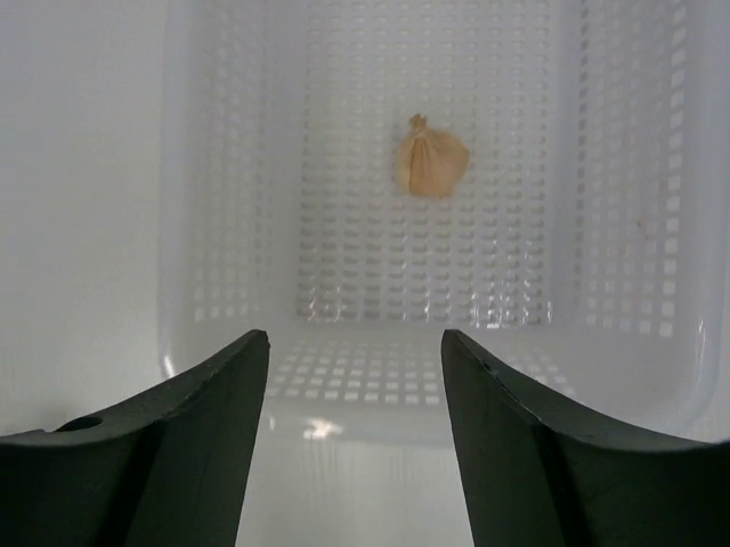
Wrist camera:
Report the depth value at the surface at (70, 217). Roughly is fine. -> 0.33 meters
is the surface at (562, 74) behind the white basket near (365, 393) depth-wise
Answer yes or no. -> Yes
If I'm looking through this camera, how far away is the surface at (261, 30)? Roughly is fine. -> 0.29 meters
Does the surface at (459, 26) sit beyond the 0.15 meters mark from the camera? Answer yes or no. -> Yes
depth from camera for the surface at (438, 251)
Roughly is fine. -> 0.31 meters
